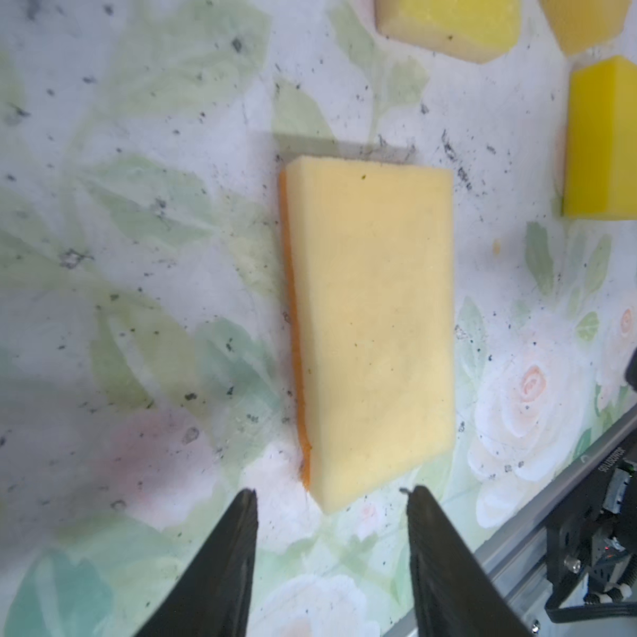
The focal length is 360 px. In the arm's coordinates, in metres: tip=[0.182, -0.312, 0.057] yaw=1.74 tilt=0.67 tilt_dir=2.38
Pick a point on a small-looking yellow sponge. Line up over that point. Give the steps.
Small-looking yellow sponge: pixel (473, 29)
Where the gripper would land: (261, 442)
Error right in the picture ≈ 0.088 m
Error up in the picture ≈ 0.154 m
Picture right, in the arm's axes = (cos(yaw), sin(yaw)) = (cos(1.74), sin(1.74)) = (-0.168, 0.986)
Picture up, in the arm's axes = (-sin(yaw), cos(yaw)) = (-0.986, -0.168)
Move = error right × picture right + error up × picture up = 0.088 × (-0.168, 0.986) + 0.154 × (-0.986, -0.168) = (-0.167, 0.061) m
Goal = tip + move = (0.182, -0.312) + (-0.167, 0.061) = (0.015, -0.251) m
Length of the move = √((-0.167)² + 0.061²) = 0.178 m
Lined up to begin with (within 0.02 m)? 0.178 ≥ 0.02, so no
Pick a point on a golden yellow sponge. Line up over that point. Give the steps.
Golden yellow sponge: pixel (586, 23)
Where the gripper would land: (261, 442)
Error right in the picture ≈ 0.189 m
Error up in the picture ≈ 0.190 m
Picture right, in the arm's axes = (cos(yaw), sin(yaw)) = (cos(1.74), sin(1.74)) = (-0.168, 0.986)
Picture up, in the arm's axes = (-sin(yaw), cos(yaw)) = (-0.986, -0.168)
Move = error right × picture right + error up × picture up = 0.189 × (-0.168, 0.986) + 0.190 × (-0.986, -0.168) = (-0.219, 0.154) m
Goal = tip + move = (0.182, -0.312) + (-0.219, 0.154) = (-0.037, -0.158) m
Length of the move = √((-0.219)² + 0.154²) = 0.268 m
Lined up to begin with (within 0.02 m)? 0.268 ≥ 0.02, so no
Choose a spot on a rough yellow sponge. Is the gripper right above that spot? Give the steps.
Rough yellow sponge: pixel (367, 220)
Where the gripper would land: (261, 442)
Error right in the picture ≈ 0.031 m
Error up in the picture ≈ 0.077 m
Picture right, in the arm's axes = (cos(yaw), sin(yaw)) = (cos(1.74), sin(1.74)) = (-0.168, 0.986)
Picture up, in the arm's axes = (-sin(yaw), cos(yaw)) = (-0.986, -0.168)
Move = error right × picture right + error up × picture up = 0.031 × (-0.168, 0.986) + 0.077 × (-0.986, -0.168) = (-0.081, 0.018) m
Goal = tip + move = (0.182, -0.312) + (-0.081, 0.018) = (0.101, -0.294) m
Length of the move = √((-0.081)² + 0.018²) = 0.083 m
Lined up (within 0.02 m)? 0.083 ≥ 0.02, so no
